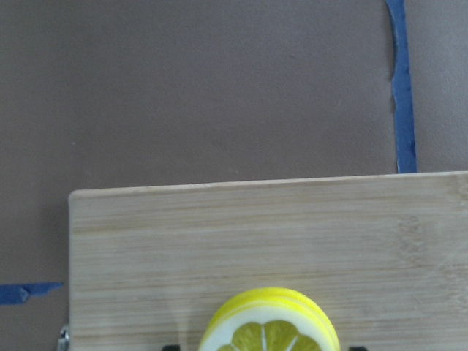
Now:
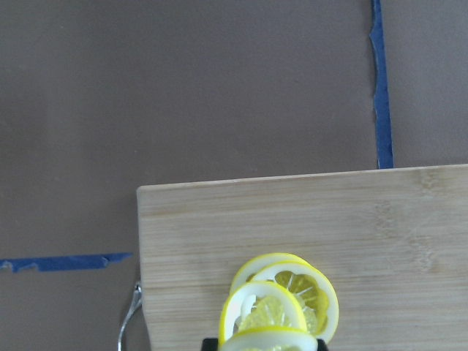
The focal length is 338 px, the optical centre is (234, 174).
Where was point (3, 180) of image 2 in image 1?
out of view
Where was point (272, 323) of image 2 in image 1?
out of view
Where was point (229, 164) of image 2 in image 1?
[202, 163]
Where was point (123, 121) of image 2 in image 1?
[57, 101]
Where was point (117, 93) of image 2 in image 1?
[51, 64]
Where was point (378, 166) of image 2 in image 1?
[397, 169]
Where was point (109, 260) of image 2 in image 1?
[30, 293]
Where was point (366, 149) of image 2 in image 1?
[383, 147]
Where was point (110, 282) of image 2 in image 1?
[29, 324]
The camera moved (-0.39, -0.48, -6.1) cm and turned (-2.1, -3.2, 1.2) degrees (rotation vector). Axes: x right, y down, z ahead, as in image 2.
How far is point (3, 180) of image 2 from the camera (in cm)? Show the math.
Match in image 1: out of view, so can't triangulate
Estimated depth ~ 24.5 cm
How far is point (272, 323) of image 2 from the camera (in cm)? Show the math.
Match in image 1: out of view, so can't triangulate
Estimated depth ~ 13.6 cm
